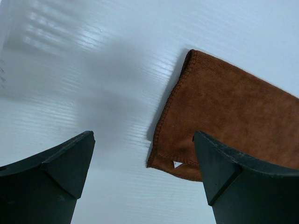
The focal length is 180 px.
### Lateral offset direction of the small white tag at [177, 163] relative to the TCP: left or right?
I'd say right.

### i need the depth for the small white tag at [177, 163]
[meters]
Approximately 0.24 m.

